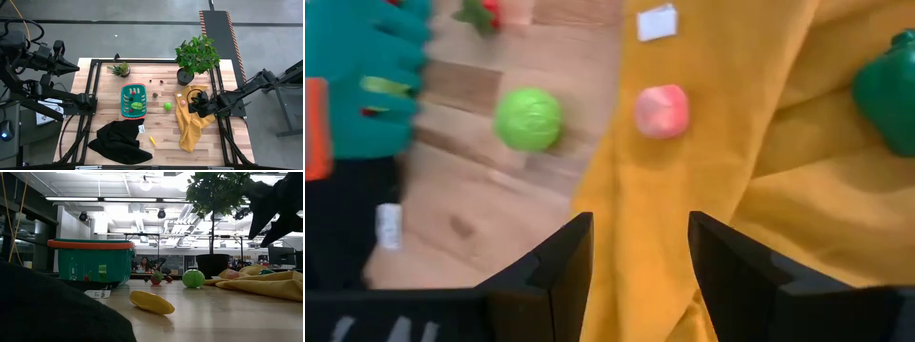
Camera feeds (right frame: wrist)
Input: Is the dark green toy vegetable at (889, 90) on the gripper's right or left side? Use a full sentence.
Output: Measured against the claw, the dark green toy vegetable at (889, 90) lies right.
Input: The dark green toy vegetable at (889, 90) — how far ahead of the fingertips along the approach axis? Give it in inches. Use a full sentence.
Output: The gripper's remaining advance to be level with the dark green toy vegetable at (889, 90) is 1.7 inches.
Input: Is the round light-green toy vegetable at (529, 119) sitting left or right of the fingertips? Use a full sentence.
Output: To line up with the round light-green toy vegetable at (529, 119), the gripper must shift left.
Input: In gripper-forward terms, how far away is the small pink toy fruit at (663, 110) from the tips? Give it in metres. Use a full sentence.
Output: Only counting the approach direction, the small pink toy fruit at (663, 110) is forward of the fingertip plane by 0.077 metres.
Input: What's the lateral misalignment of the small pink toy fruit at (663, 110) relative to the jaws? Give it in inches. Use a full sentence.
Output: Taken left-right from the claw, the small pink toy fruit at (663, 110) is located 0.6 inches right.
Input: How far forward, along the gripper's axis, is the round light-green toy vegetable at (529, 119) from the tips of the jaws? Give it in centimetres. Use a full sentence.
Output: The along-axis distance from the fingertips to the round light-green toy vegetable at (529, 119) works out to 11.9 centimetres.
